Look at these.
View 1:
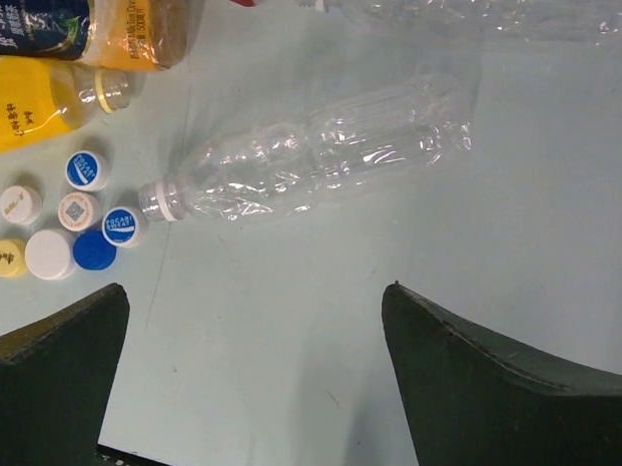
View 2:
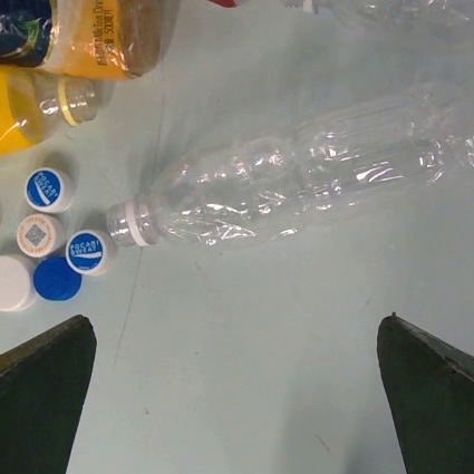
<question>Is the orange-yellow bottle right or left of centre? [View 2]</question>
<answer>Left</answer>
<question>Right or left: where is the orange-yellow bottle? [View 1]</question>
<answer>Left</answer>
